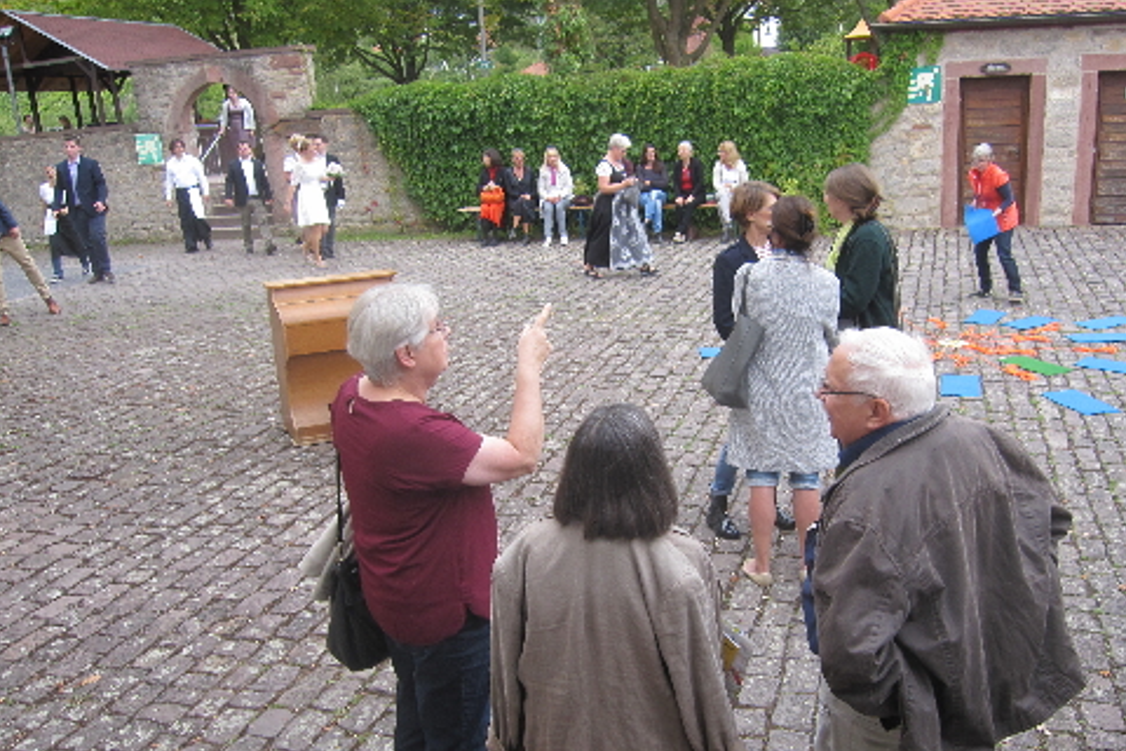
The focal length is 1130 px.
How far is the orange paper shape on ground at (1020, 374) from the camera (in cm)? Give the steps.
Endpoints: (1004, 365), (1037, 379)
Physical span ≈ 28.5 cm
Span in pixels = √((1037 − 1004)² + (379 − 365)²) = 36 px
Distance from the camera = focal length × physical span / span in pixels = 1130 × 28.5 / 36 = 894.6 cm
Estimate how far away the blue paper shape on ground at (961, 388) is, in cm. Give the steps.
Endpoints: (939, 385), (982, 387)
Physical span ≈ 33.2 cm
Span in pixels = √((982 − 939)² + (387 − 385)²) = 43 px
Distance from the camera = focal length × physical span / span in pixels = 1130 × 33.2 / 43 = 872.5 cm
